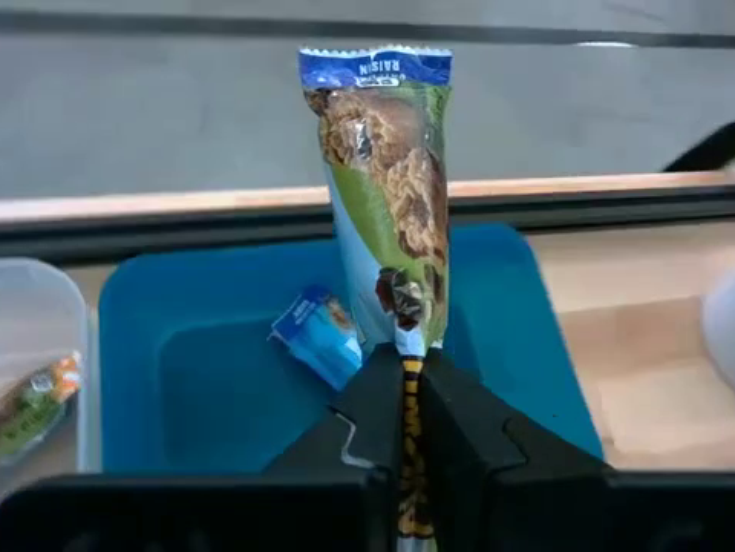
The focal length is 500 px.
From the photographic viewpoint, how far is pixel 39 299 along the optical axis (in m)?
0.234

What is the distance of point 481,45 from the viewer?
1680 mm

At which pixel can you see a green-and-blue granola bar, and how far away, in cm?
(388, 200), 10.3 cm

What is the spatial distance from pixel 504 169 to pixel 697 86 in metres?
0.968

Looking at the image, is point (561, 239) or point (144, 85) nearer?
point (561, 239)

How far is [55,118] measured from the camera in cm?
123.2

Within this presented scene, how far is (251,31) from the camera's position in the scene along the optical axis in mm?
1489

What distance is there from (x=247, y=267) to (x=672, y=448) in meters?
0.259

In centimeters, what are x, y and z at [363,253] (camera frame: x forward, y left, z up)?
(10.3, 0.1, 0.5)

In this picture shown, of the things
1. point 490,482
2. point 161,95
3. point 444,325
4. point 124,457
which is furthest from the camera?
point 161,95

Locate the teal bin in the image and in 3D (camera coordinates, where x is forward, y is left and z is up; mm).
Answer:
(510, 368), at (251, -72, -47)

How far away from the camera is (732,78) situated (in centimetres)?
189.4

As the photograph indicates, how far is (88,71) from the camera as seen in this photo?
131.0 cm

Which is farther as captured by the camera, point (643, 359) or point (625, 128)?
point (625, 128)

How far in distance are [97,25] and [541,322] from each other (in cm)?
159.7

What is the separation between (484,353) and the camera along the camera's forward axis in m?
0.270

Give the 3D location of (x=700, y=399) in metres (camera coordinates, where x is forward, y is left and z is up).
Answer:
(0.301, -0.203, -0.075)

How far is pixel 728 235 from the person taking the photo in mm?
359

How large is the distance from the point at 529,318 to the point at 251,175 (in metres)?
1.151
